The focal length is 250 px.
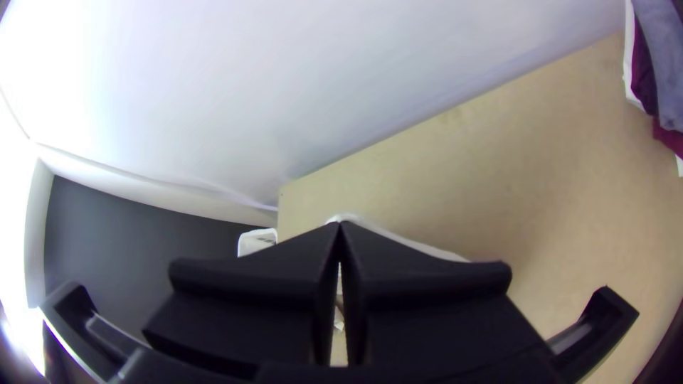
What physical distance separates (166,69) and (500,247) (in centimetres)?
61.4

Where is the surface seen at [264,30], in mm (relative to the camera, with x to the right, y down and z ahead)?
(-113, -192, 305)

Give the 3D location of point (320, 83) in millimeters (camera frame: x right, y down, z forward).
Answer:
(-38, -142, 419)

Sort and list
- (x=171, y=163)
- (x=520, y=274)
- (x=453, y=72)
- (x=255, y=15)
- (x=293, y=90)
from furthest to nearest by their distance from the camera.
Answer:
(x=171, y=163) → (x=293, y=90) → (x=453, y=72) → (x=255, y=15) → (x=520, y=274)

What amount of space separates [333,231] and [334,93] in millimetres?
394

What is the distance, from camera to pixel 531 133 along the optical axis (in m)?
0.270

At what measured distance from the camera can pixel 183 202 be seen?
3.608 ft

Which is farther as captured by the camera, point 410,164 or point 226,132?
point 226,132

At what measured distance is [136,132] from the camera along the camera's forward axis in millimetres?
499

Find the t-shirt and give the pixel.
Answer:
(405, 240)

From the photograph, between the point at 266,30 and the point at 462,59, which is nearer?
the point at 266,30

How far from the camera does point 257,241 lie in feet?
3.363

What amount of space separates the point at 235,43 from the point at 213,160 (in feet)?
1.550

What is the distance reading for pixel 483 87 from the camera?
15.39 inches

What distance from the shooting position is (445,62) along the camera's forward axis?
36.2 cm

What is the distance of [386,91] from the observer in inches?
17.26

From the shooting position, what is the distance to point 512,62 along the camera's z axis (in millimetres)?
333

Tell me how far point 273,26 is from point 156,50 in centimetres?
21.7
